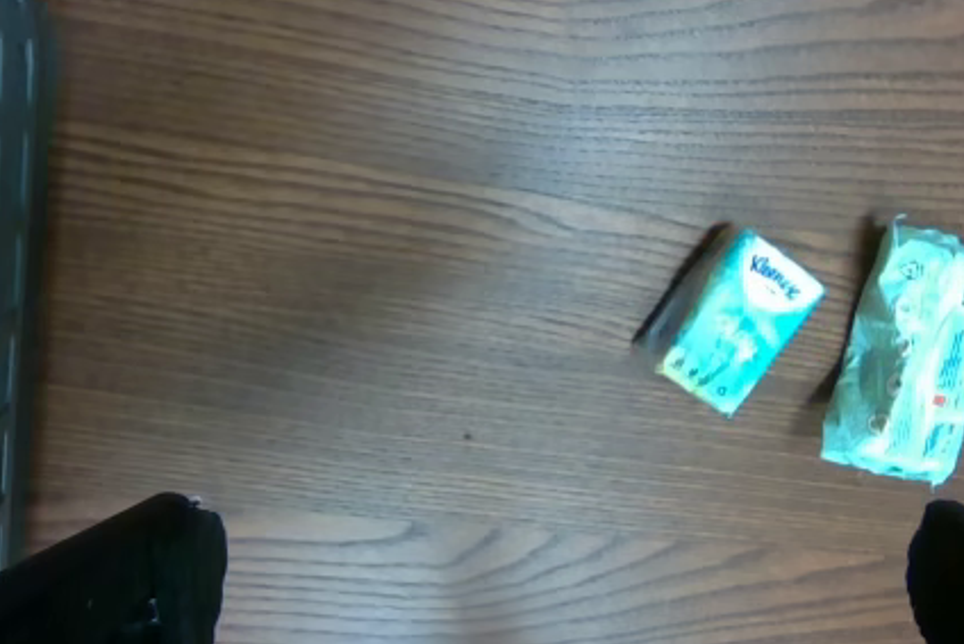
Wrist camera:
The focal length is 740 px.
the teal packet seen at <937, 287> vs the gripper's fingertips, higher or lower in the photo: higher
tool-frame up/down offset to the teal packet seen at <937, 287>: down 8.7 cm
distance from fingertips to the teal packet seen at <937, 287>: 30.5 cm
